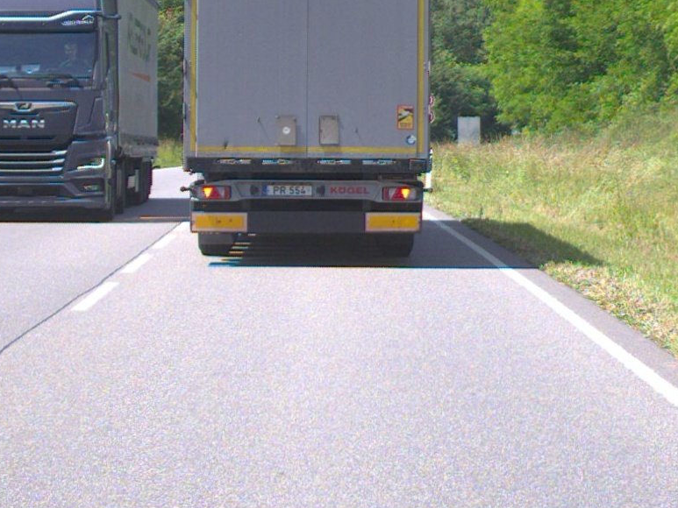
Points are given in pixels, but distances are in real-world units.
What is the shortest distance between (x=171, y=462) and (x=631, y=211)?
29.8 metres

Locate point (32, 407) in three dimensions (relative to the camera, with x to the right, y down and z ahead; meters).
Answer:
(-1.60, 0.80, 15.77)

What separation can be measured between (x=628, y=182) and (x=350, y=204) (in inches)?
621

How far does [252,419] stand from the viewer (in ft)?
50.3

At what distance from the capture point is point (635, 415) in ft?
51.4

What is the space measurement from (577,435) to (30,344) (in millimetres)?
6271

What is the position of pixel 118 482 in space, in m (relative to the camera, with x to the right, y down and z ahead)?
(-0.93, 0.95, 12.69)

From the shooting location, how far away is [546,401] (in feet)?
54.7

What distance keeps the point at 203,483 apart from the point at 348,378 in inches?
204

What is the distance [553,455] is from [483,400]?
2.56 meters

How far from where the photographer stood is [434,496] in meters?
12.3

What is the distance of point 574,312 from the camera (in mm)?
24264

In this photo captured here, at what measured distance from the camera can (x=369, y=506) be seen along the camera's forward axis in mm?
11987

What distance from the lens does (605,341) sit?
20882 millimetres

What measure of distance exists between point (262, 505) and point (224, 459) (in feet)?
4.97

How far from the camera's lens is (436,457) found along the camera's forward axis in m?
13.6

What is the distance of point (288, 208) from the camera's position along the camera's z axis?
102ft

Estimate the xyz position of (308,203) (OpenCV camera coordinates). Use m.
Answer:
(-0.33, -0.53, 31.54)
